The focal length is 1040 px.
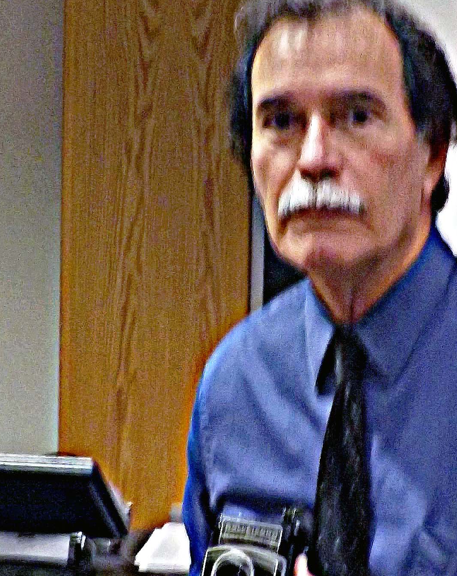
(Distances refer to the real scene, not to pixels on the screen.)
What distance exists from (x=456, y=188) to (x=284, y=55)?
4.64 feet

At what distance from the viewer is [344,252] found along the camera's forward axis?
95 centimetres

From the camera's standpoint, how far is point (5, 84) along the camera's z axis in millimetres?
3024

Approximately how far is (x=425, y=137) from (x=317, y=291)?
0.18 meters

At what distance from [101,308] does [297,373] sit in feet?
4.73

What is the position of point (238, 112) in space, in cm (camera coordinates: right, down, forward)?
(1, -18, 110)

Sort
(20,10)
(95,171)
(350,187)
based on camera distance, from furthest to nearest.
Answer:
(20,10)
(95,171)
(350,187)

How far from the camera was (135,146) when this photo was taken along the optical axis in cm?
245

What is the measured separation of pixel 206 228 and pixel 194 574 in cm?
138

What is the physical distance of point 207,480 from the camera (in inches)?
44.3

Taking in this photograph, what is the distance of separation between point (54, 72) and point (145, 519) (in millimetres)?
1331

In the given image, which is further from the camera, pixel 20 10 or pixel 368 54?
pixel 20 10

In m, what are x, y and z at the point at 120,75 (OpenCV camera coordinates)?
(-0.25, -0.49, 2.45)

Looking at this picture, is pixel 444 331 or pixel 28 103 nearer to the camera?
pixel 444 331

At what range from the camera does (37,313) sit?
3067 mm

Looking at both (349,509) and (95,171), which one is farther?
(95,171)

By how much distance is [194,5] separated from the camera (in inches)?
96.9

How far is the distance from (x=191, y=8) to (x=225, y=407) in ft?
5.17

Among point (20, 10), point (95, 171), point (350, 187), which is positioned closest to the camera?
point (350, 187)

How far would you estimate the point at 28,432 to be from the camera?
305cm

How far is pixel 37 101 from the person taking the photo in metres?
3.03

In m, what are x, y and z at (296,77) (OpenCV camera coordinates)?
(0.06, -0.19, 0.96)

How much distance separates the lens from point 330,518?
3.12 ft
